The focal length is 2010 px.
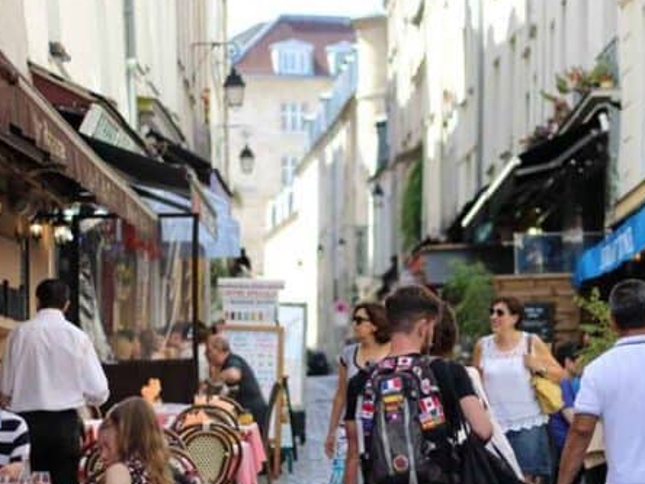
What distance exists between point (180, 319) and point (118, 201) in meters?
13.8

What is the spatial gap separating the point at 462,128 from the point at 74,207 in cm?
2836

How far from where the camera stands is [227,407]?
17.4 meters

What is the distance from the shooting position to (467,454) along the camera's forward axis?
7.94 m

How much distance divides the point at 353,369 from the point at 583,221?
19.6m

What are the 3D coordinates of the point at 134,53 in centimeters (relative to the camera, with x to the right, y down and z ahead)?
(-282, -284, 3035)

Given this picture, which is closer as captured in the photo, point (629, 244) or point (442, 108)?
point (629, 244)

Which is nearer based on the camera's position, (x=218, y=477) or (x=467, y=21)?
(x=218, y=477)

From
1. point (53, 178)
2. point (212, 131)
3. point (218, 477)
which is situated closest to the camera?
point (218, 477)

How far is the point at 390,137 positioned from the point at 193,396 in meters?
48.0

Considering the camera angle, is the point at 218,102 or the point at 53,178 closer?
the point at 53,178

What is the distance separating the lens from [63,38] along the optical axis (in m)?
23.1

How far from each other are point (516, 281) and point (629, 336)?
20.4 meters

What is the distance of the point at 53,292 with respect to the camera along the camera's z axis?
1269 cm

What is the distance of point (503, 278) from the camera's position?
28.8 meters

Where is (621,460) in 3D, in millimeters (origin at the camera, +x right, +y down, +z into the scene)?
(1200, 876, 8045)

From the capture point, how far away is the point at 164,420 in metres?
16.3

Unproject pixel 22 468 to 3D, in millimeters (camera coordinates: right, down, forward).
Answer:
(-1305, 986, 8771)

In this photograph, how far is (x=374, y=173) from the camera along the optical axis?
71.7 meters

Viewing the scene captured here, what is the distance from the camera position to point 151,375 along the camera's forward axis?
19.3m

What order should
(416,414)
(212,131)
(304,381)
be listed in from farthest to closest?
(212,131)
(304,381)
(416,414)

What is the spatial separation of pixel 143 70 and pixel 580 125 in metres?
8.18

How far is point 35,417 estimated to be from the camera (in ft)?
41.5
